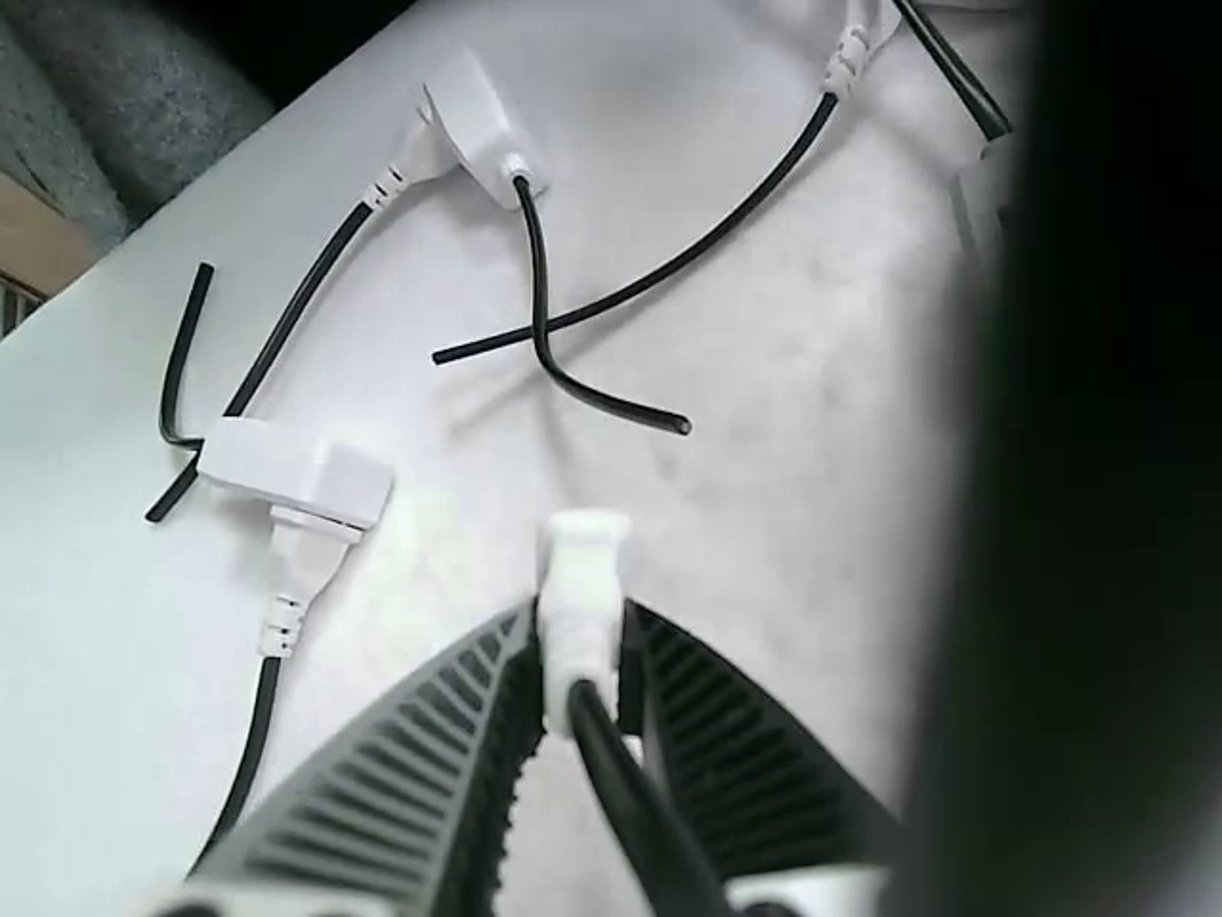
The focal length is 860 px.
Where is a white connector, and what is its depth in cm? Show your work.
Position in the image: (583, 583)
Edges: (536, 620), (620, 624)
Size in pixels = sqrt((620 - 536)**2 + (624 - 620)**2) = 84 px
Physical size ~ 1.2 cm
Depth = focal length * physical size / size in pixels = 860 * 1.2 / 84 = 12.3 cm
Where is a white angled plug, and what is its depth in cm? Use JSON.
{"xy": [468, 125], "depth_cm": 24.6}
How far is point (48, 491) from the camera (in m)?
0.303
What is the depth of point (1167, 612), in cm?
15.6
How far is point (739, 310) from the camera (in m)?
0.212
